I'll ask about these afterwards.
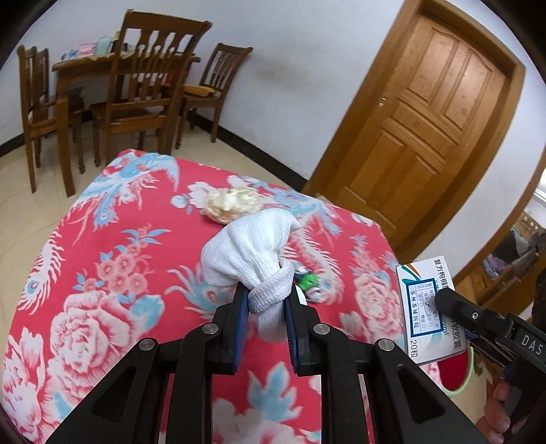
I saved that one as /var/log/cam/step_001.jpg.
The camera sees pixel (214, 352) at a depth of 6.8 cm.
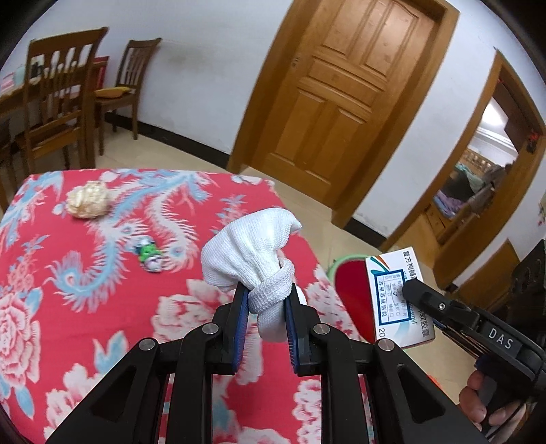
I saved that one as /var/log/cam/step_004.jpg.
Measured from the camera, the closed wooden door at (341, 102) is 119.6 cm away.
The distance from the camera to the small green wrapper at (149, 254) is 21.8 cm.
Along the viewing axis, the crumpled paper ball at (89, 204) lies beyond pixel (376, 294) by 4.4 cm.
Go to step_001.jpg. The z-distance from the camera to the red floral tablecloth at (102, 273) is 15.7 cm.
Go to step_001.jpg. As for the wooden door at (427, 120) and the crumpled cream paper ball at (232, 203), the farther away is the wooden door.
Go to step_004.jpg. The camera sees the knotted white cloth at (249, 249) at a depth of 10.8 cm.
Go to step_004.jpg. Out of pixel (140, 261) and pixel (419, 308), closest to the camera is pixel (419, 308).
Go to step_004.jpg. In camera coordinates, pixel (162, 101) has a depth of 130.2 cm.
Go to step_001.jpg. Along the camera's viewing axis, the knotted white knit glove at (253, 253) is 10.9 cm out.
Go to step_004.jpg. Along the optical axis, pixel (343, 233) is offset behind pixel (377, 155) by 33.2 cm.
